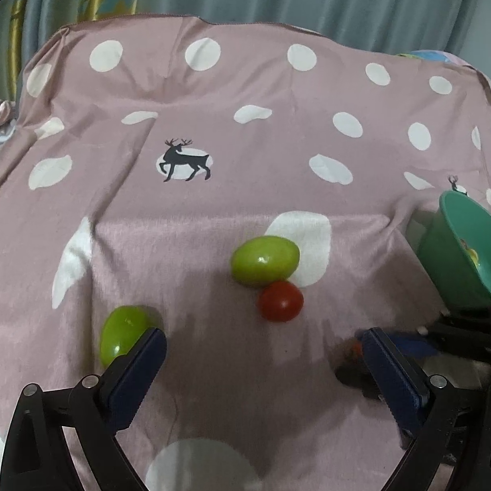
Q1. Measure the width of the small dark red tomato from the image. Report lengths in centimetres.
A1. 3.0 cm.

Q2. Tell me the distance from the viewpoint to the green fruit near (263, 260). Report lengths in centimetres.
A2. 17.1 cm.

